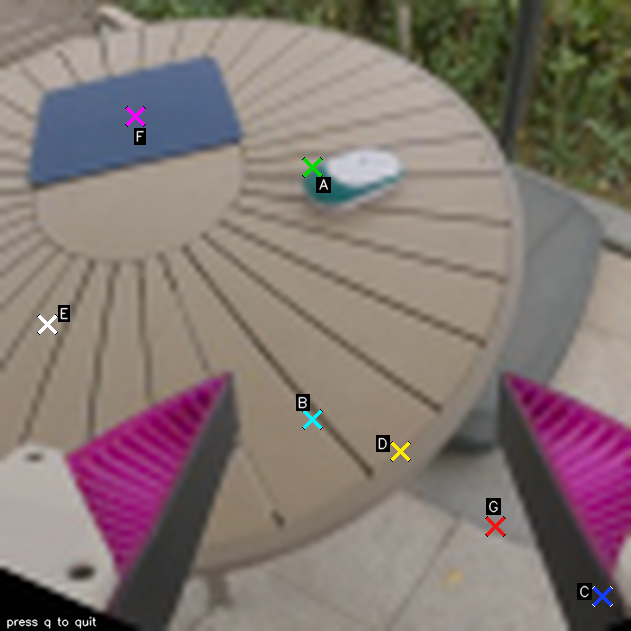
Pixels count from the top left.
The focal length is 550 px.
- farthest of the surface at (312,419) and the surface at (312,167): The surface at (312,167)
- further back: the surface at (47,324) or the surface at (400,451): The surface at (47,324)
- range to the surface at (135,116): 609 millimetres
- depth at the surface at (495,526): 1042 millimetres
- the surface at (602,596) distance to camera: 72 millimetres
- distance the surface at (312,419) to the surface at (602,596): 321 millimetres
